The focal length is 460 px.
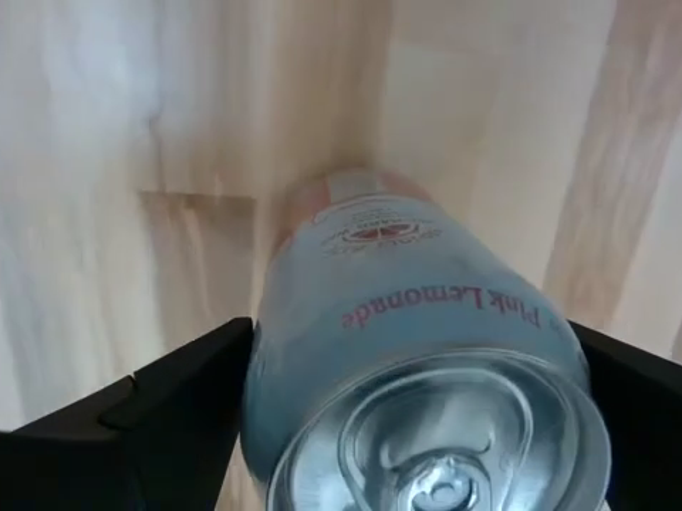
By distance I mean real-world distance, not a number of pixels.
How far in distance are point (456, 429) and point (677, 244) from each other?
20.3 centimetres

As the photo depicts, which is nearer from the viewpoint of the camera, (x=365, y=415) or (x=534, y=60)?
(x=365, y=415)

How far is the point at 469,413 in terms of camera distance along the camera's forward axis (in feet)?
0.24

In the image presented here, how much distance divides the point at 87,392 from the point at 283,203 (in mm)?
110

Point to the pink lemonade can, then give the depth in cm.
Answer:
(418, 341), 6.9 cm

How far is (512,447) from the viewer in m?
0.08

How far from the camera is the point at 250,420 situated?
0.259 ft

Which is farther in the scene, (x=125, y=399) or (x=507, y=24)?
(x=507, y=24)

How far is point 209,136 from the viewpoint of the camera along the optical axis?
161 millimetres

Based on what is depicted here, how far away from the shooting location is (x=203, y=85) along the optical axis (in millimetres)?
155

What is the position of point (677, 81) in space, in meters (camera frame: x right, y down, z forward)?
(0.139, -0.072, 0.184)

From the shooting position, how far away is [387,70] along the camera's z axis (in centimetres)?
16.4

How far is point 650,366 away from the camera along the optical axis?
0.249ft

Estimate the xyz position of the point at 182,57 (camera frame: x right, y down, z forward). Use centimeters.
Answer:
(-5.2, -6.4, 15.1)

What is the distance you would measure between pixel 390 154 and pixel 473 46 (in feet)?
0.16

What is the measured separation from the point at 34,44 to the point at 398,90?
0.12m

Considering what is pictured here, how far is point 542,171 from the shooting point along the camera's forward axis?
0.19 m

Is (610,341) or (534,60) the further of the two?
(534,60)
